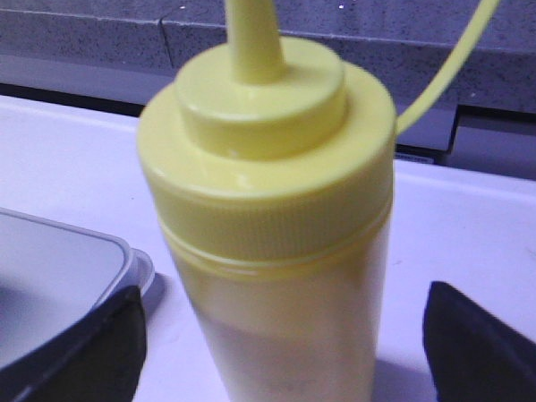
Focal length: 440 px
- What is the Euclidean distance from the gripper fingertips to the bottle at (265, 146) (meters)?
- The fingertips are 0.051 m from the bottle at (265, 146).
